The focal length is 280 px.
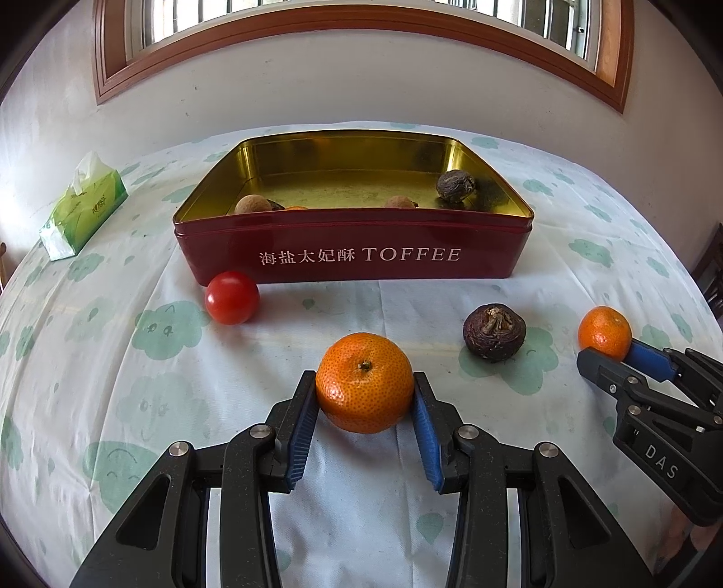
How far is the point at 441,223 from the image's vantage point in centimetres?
14.7

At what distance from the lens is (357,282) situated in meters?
0.17

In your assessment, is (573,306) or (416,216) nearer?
(416,216)

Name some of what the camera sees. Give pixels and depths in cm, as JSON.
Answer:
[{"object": "tin", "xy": [353, 257], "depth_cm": 16.2}]

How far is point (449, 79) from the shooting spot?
45.4cm

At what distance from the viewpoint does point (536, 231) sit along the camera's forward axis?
23.2 centimetres

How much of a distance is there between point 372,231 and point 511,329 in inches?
3.59

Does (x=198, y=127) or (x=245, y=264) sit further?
(x=198, y=127)

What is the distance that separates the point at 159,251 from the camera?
19.5cm

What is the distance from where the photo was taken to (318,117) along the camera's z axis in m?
0.53

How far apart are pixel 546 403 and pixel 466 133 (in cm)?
50.9

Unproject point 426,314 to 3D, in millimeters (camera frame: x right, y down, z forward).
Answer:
(37, 5, 160)

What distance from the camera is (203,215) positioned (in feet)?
0.59

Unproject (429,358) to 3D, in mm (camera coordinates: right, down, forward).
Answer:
(35, 27, 141)

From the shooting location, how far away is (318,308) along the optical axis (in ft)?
0.53

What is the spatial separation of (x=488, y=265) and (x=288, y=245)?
0.13 meters

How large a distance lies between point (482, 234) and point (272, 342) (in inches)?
5.39

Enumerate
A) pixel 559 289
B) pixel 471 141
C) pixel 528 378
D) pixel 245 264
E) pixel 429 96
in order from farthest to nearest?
pixel 429 96, pixel 471 141, pixel 559 289, pixel 245 264, pixel 528 378
